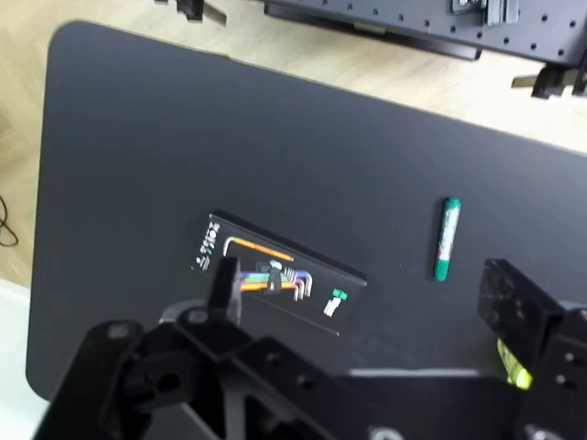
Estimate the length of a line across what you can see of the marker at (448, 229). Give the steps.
Actual span ≈ 11.9 cm
Edges: (442, 280), (453, 198)
Apparent span = √((453 − 442)² + (280 − 198)²) = 83 px
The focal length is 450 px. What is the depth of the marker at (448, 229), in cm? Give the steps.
Depth = focal length × actual span / apparent span = 450 × 11.9 / 83 = 64.5 cm
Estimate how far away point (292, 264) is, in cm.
64.3
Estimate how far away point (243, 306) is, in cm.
71.3
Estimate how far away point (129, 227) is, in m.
0.705
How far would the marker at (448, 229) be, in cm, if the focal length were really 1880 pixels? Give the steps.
Depth = focal length × actual span / apparent span = 1880 × 11.9 / 83 = 269.5 cm
